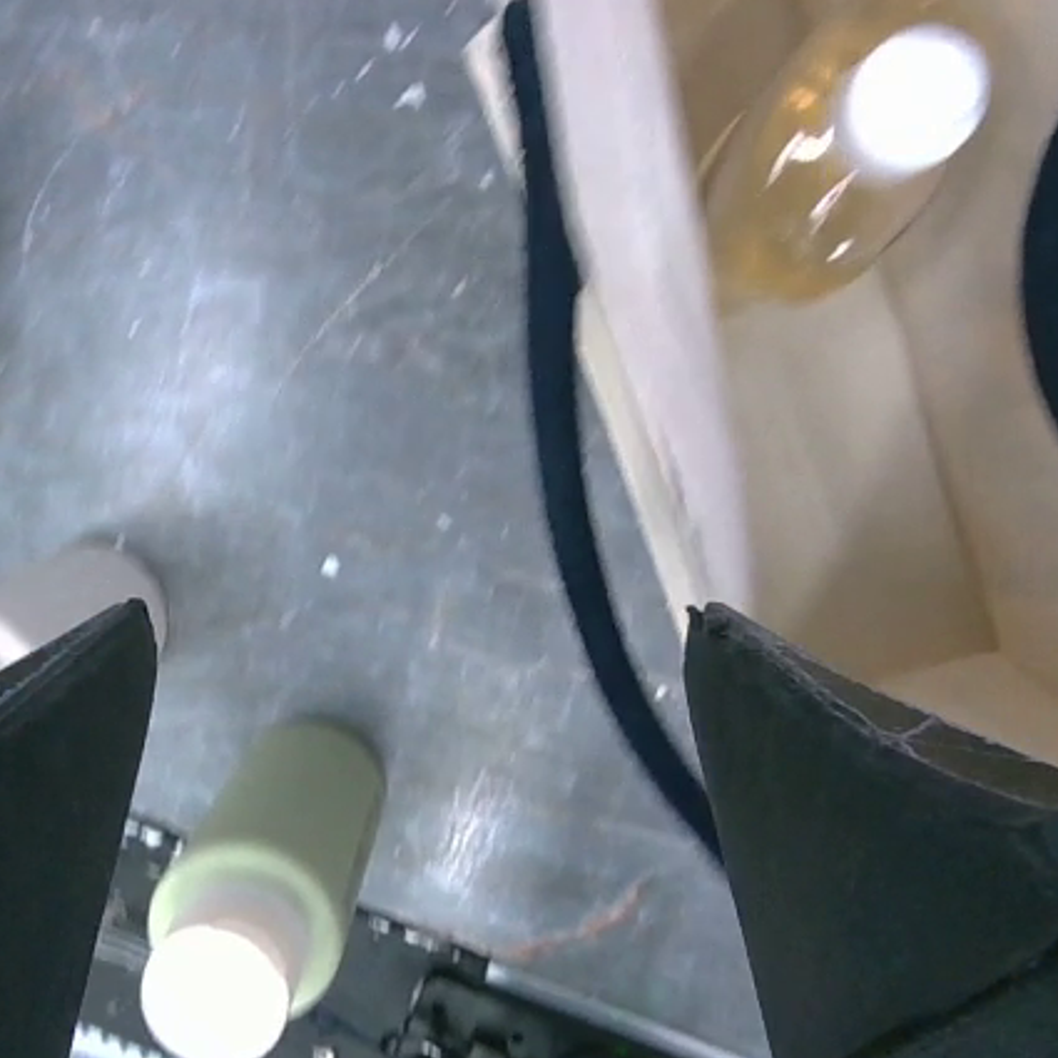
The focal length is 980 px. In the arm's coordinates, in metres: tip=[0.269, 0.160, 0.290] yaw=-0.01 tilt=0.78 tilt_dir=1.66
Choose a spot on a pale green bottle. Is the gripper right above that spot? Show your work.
Pale green bottle: at (247, 922)
Spot straight below the gripper: (482, 489)
Gap right in the image ≈ -0.069 m
Gap up in the image ≈ -0.128 m
Image right, in the arm's axes = (cos(yaw), sin(yaw)) = (cos(-0.01), sin(-0.01)) = (1.000, -0.010)
Image up, in the arm's axes = (-sin(yaw), cos(yaw)) = (0.010, 1.000)
Move = gap right × image right + gap up × image up = -0.069 × (1.000, -0.010) + (-0.128) × (0.010, 1.000) = (-0.070, -0.127) m
Goal = tip + move = (0.269, 0.160) + (-0.070, -0.127) = (0.199, 0.033) m
Distance to move = √((-0.070)² + (-0.127)²) = 0.145 m
Lined up (within 0.02 m)? 0.145 ≥ 0.02, so no
